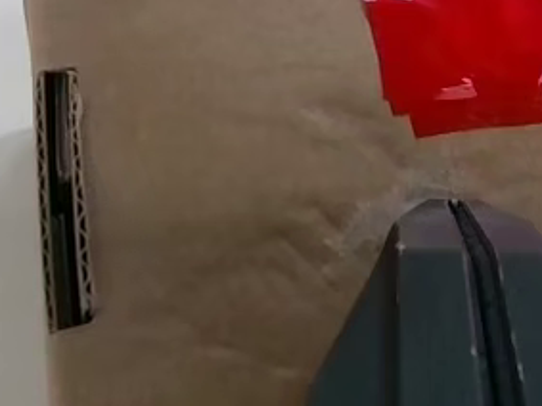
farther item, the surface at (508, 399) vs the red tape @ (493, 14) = the red tape @ (493, 14)
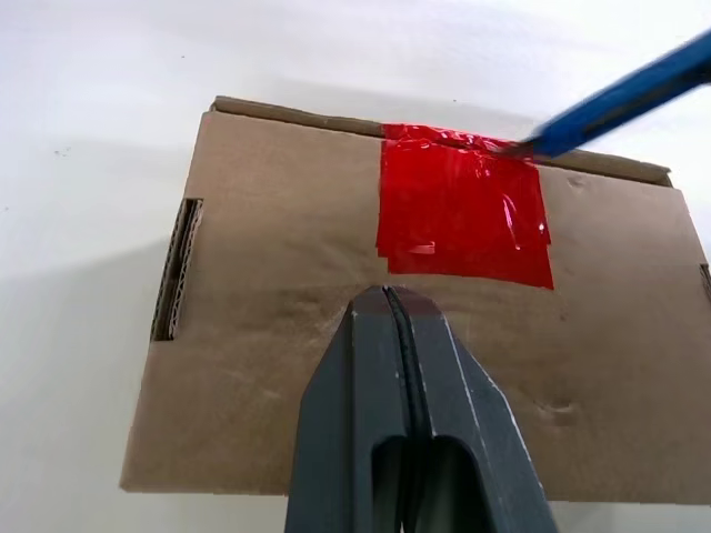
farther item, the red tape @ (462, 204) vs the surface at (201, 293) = the red tape @ (462, 204)
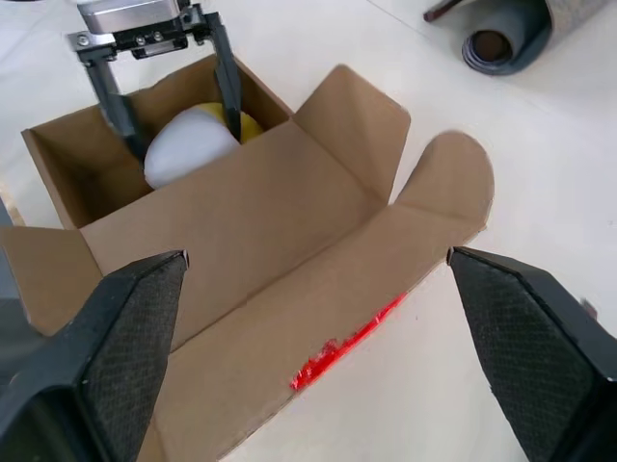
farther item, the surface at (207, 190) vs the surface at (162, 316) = the surface at (207, 190)
